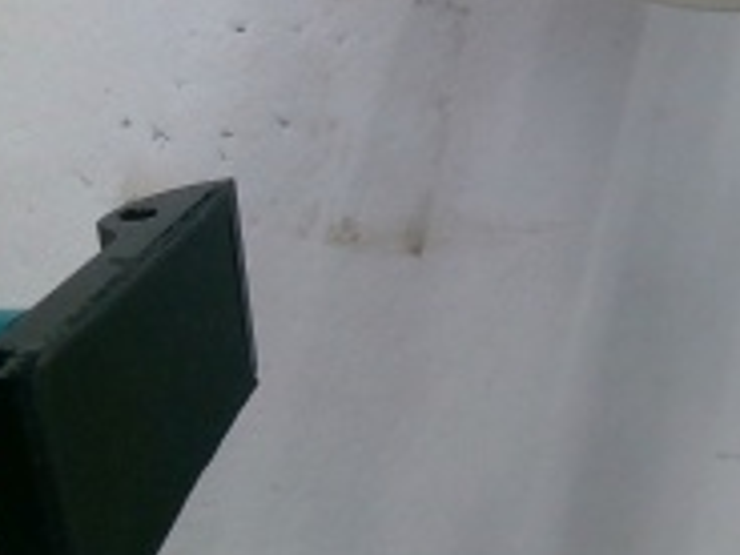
### Can you tell how far point [126, 178] is from the camera in centimetres?
22.4 cm.

### Point [138, 388] is how far from the camera in centimetres?
8.5 cm.

### In this photo, does point [150, 500] lie less than 6 cm from the point the shot was taken from? Reply YES or NO.
NO.

